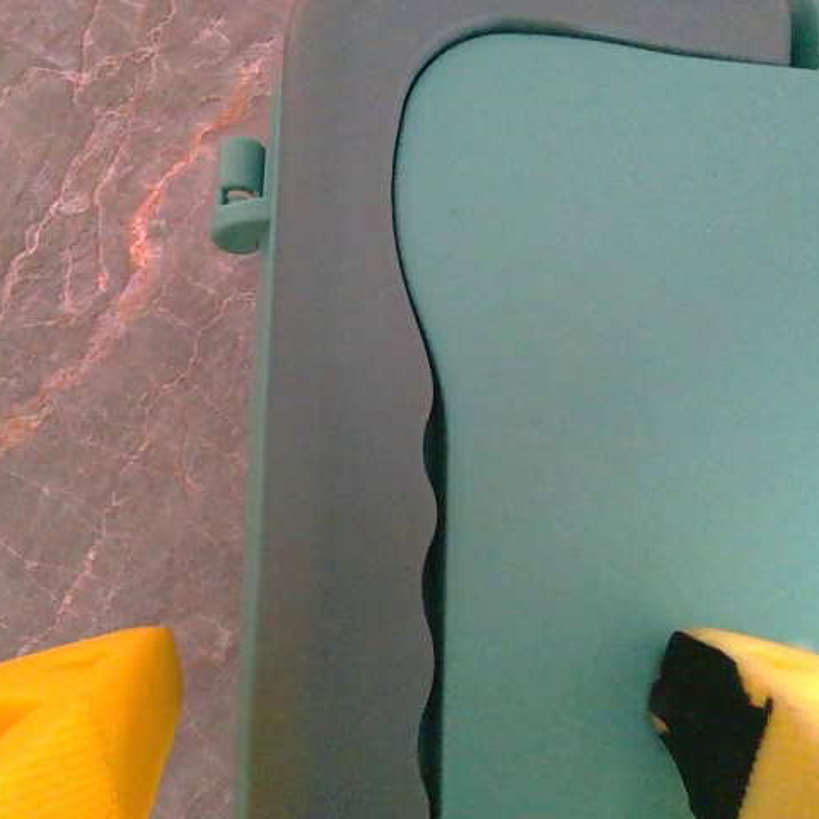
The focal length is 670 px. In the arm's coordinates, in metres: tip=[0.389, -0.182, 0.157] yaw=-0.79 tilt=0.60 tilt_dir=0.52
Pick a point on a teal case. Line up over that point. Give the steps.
Teal case: at (611, 359)
Going straight down, the gripper lands at: (419, 659)
Offset right in the image ~ 0.026 m
Offset up in the image ~ 0.040 m
Image right, in the arm's axes = (cos(yaw), sin(yaw)) = (cos(-0.79), sin(-0.79)) = (0.704, -0.710)
Image up, in the arm's axes = (-sin(yaw), cos(yaw)) = (0.710, 0.704)
Move = offset right * image right + offset up * image up = 0.026 * (0.704, -0.710) + 0.040 * (0.710, 0.704) = (0.047, 0.010) m
Target = tip + move = (0.389, -0.182) + (0.047, 0.010) = (0.436, -0.172) m
Distance to move = sqrt(0.047**2 + 0.010**2) = 0.048 m
Lined up already (within 0.02 m)? 0.048 >= 0.02, so no
